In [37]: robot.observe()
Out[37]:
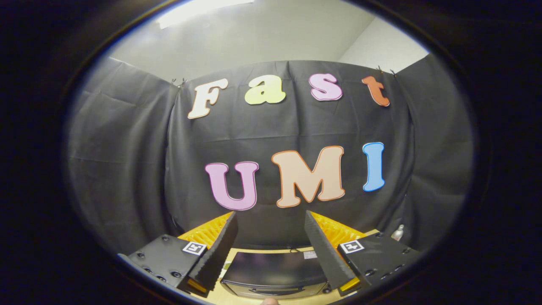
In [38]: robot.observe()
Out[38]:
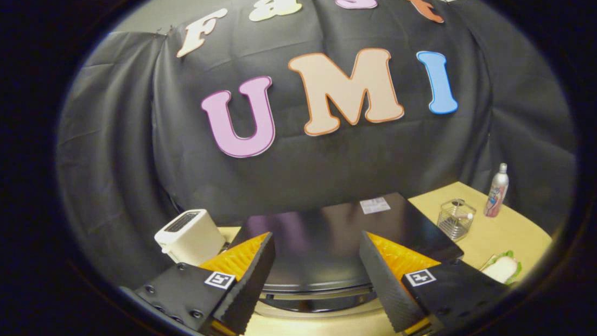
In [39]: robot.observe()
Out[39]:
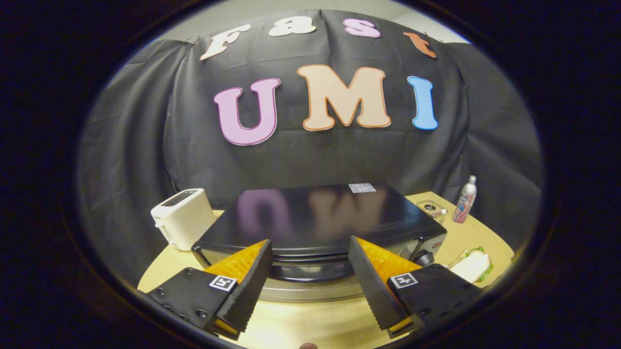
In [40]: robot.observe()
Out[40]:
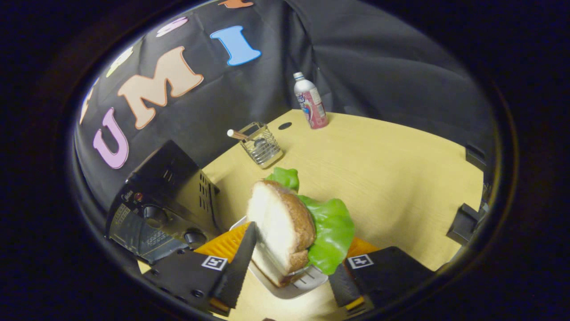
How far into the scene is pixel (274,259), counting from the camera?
9.4 cm
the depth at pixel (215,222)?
23.1 cm
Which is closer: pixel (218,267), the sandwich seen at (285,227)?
Pixel (218,267)
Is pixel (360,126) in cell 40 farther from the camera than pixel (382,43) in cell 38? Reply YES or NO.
NO
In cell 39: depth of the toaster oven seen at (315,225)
19.1 cm
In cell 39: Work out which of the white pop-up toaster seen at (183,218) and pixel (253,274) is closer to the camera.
Pixel (253,274)
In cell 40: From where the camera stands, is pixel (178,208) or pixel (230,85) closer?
Pixel (178,208)
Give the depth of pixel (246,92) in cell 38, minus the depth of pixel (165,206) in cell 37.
-12.8 cm
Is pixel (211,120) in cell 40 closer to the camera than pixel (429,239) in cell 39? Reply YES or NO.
NO
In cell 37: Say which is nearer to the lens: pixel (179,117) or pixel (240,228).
Pixel (240,228)
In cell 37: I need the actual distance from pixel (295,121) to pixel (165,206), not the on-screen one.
101.5 cm
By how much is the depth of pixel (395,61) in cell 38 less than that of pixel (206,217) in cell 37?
20.4 cm
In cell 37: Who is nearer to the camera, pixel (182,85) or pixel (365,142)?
Pixel (365,142)
